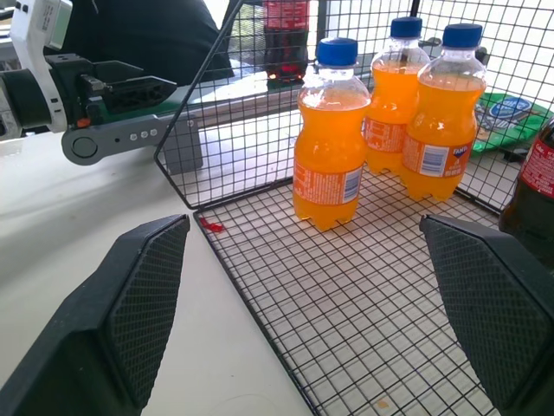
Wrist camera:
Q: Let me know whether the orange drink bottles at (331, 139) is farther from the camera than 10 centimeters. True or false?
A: true
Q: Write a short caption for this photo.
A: Robot gripper facing soft drinks on wire mesh
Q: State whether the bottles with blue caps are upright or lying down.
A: Standing upright
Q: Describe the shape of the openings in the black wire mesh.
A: The openings in the mesh are small squares.
